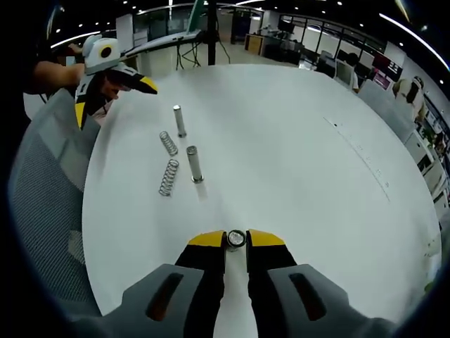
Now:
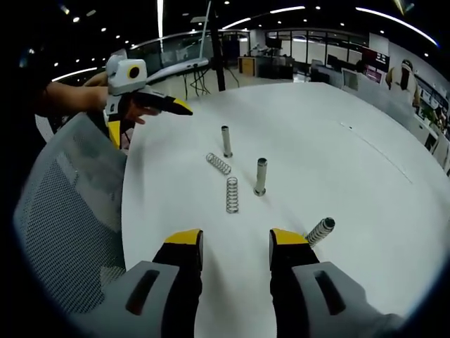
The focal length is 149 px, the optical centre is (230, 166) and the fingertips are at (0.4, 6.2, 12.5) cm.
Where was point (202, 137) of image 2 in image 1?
[168, 114]
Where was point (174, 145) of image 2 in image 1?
[142, 120]
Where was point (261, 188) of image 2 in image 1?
[198, 175]
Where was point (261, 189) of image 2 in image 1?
[198, 176]
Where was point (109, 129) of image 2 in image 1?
[75, 111]
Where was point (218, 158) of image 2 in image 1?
[169, 138]
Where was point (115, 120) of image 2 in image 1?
[81, 102]
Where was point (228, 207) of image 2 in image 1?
[162, 189]
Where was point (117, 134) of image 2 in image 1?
[80, 116]
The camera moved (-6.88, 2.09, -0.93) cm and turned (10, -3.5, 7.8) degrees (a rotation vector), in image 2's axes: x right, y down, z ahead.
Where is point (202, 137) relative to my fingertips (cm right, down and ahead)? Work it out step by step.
In image 1: (168, 114)
Lens distortion: too large to triangulate
Depth: about 32.8 cm
Right of the camera: about -6.3 cm
Down from the camera: about -6.6 cm
Offset = (right, down, depth) - fingertips = (-6.3, -6.6, 32.8) - (0.4, 6.2, 12.5) = (-6.7, -12.8, 20.3) cm
Would the fingertips close on that exact spot? no
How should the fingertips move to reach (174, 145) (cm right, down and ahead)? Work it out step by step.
In image 1: (142, 120)
Lens distortion: too large to triangulate
Depth: about 31.6 cm
Right of the camera: about -12.7 cm
Down from the camera: about -4.8 cm
Offset = (right, down, depth) - fingertips = (-12.7, -4.8, 31.6) - (0.4, 6.2, 12.5) = (-13.1, -11.0, 19.1) cm
Would the fingertips close on that exact spot? no
